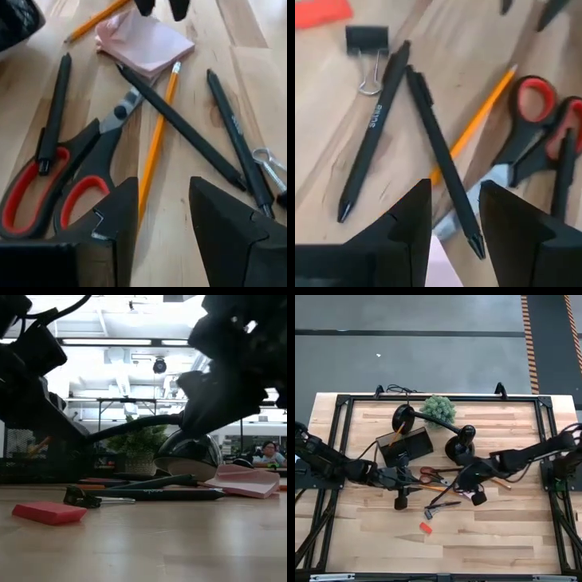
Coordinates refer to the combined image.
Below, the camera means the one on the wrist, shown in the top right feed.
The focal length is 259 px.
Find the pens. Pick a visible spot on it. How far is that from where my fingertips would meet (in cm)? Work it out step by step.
Where the fingertips would meet: pixel (459, 187), depth ≈ 10.9 cm
Pens: pixel (441, 159), depth ≈ 16.8 cm
Forward = object depth - fingertip depth = 16.8 - 10.9 = 5.9 cm
Right of the fingertips ≈ -0.6 cm
Down from the fingertips ≈ -0.8 cm
Straight-line distance = √(forward² + right² + down²) = √(5.9² + (-0.6)² + (-0.8)²) = 6.0 cm
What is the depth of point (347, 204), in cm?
15.4
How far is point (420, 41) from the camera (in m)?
0.22
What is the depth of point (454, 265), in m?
0.16
